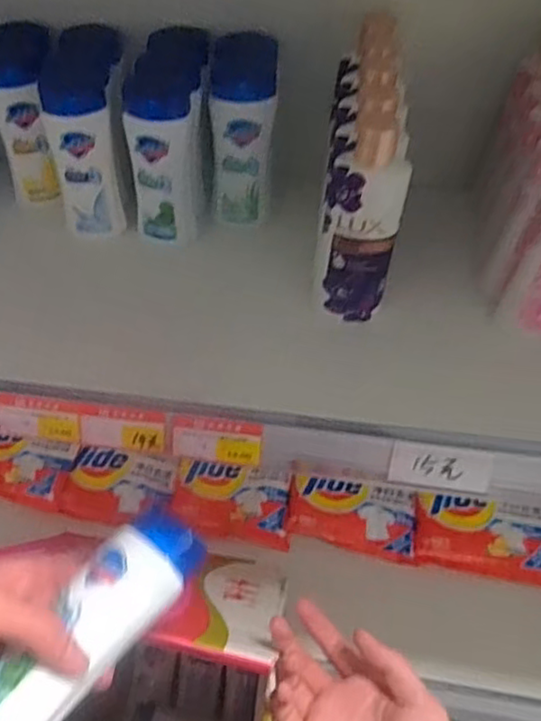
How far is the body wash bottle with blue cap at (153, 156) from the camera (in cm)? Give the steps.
Opposite edges: (157, 73), (161, 242)
True size ≈ 15.0 cm
Size in the image = √((161 - 157)² + (242 - 73)²) = 169 px
Focal length ≈ 640 px
Distance from the camera = focal length · true size / size in the image = 640 · 15.0 / 169 = 56.8 cm
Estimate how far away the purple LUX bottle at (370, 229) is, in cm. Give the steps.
Opposite edges: (378, 113), (346, 322)
True size ≈ 15.9 cm
Size in the image = √((378 - 346)² + (322 - 113)²) = 211 px
Distance from the camera = focal length · true size / size in the image = 640 · 15.9 / 211 = 48.2 cm
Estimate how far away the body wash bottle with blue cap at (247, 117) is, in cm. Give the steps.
Opposite edges: (243, 31), (243, 225)
True size ≈ 17.0 cm
Size in the image = 225 - 31 = 194 px
Distance from the camera = focal length · true size / size in the image = 640 · 17.0 / 194 = 56.1 cm
